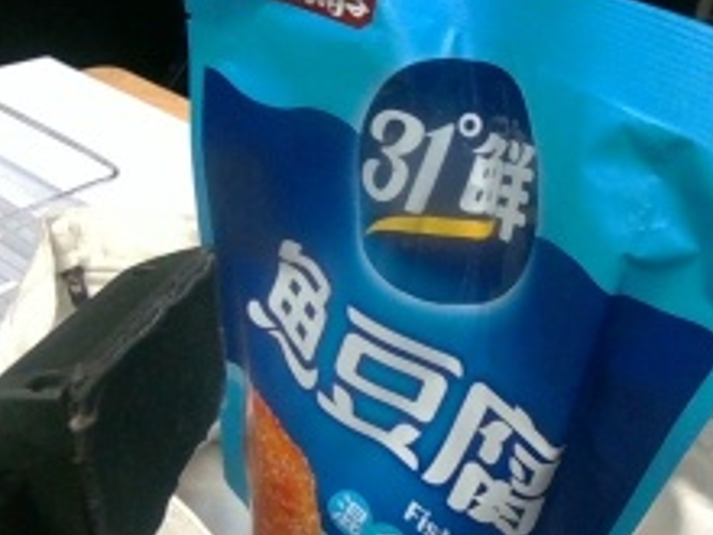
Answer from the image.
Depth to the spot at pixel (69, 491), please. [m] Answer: 0.064 m.
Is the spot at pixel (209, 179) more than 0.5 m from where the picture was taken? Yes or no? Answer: No.
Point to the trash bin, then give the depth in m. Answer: Not visible.
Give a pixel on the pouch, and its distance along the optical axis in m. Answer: (503, 338), 0.176 m
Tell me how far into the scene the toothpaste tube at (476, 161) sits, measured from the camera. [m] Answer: Not in the image.
